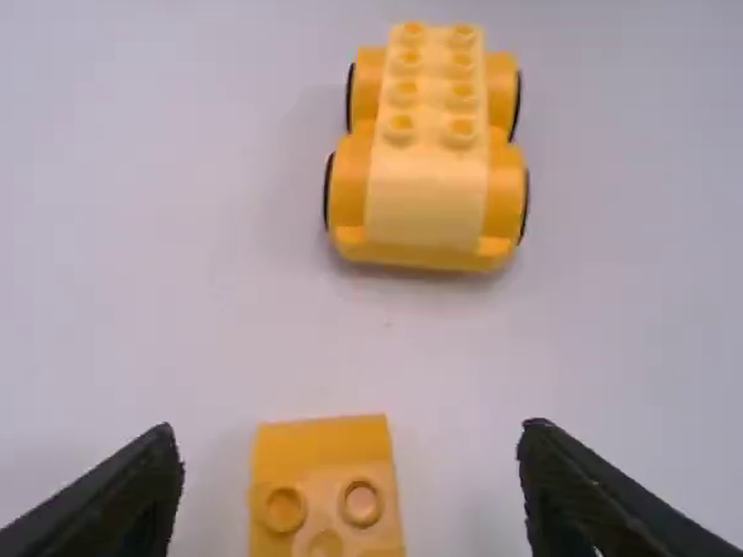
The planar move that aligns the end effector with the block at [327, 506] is 0.5 cm left and 1.8 cm down.
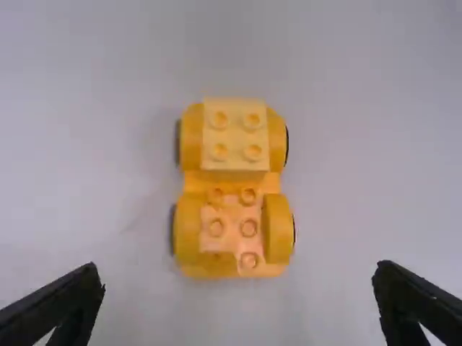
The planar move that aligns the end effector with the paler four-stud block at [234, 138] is 0.2 cm left and 2.6 cm up.
